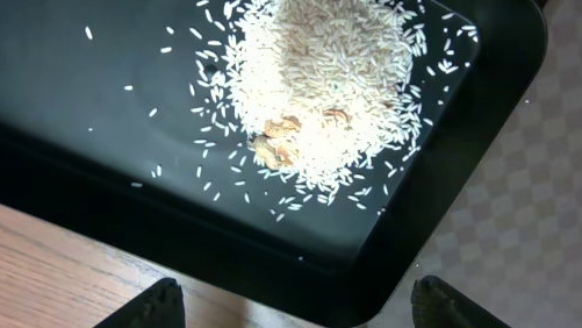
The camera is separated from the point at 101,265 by 23.9 centimeters.
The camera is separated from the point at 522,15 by 16.8 centimeters.
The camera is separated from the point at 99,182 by 21.7 centimeters.
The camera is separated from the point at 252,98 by 20.3 centimeters.
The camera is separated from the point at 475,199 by 22.6 centimeters.
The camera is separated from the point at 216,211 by 22.6 centimeters.
